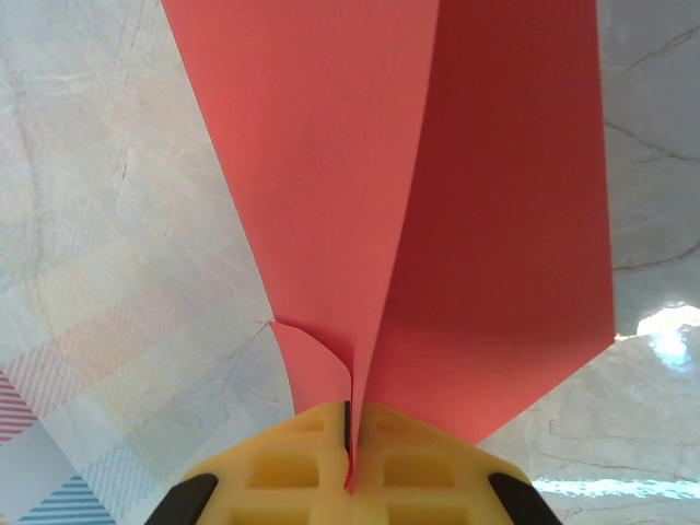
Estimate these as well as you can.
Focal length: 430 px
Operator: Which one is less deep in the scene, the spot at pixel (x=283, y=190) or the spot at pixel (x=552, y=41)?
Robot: spot at pixel (x=552, y=41)
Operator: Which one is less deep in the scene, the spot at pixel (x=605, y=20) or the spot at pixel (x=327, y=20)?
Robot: spot at pixel (x=605, y=20)
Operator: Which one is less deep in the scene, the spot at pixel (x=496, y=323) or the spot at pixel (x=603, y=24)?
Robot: spot at pixel (x=603, y=24)
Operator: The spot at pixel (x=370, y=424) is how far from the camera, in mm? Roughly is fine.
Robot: 78
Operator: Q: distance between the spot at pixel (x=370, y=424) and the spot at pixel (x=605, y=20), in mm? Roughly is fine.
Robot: 77
